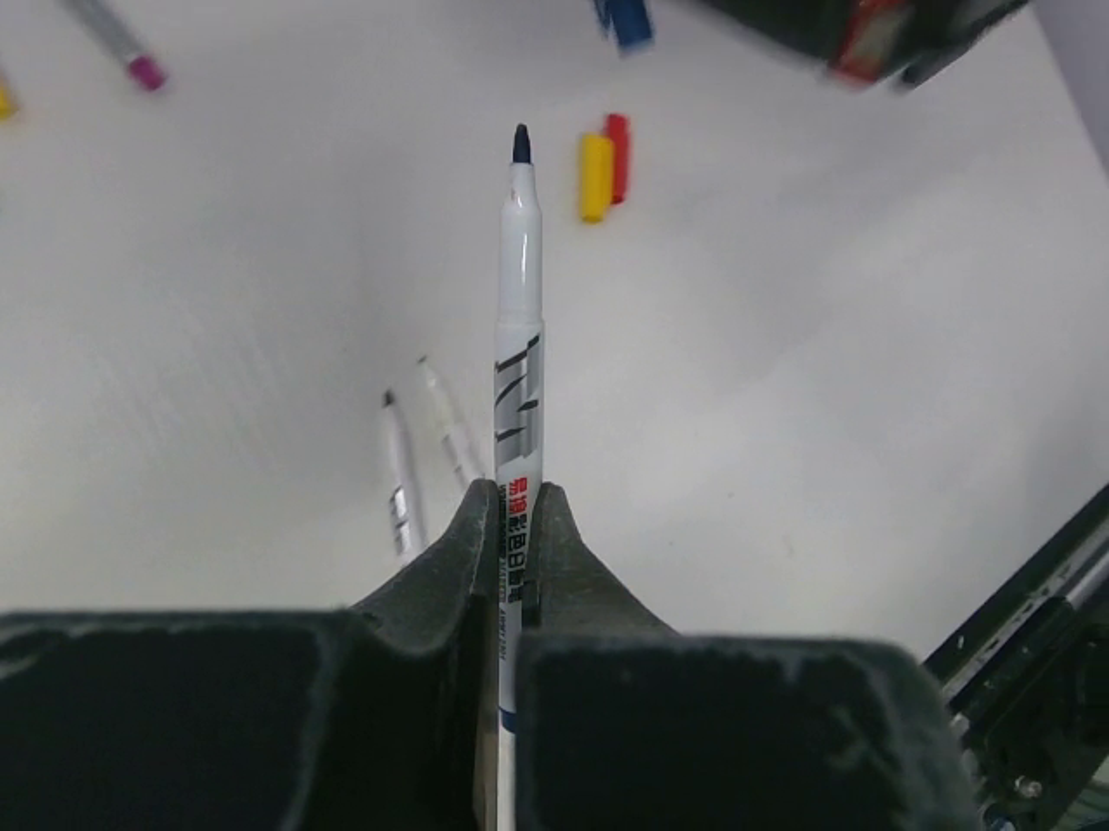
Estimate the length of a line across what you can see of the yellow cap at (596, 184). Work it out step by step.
Actual size: about 4.1 cm
Edges: (596, 134), (596, 220)
Apparent size = 220 - 134 = 86 px
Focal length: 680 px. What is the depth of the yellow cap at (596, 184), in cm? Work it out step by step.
Depth = focal length * actual size / apparent size = 680 * 4.1 / 86 = 32.4 cm
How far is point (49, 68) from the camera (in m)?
0.237
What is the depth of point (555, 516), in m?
0.122
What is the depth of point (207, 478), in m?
0.239
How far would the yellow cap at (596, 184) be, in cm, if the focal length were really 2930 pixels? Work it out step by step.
Depth = focal length * actual size / apparent size = 2930 * 4.1 / 86 = 139.7 cm
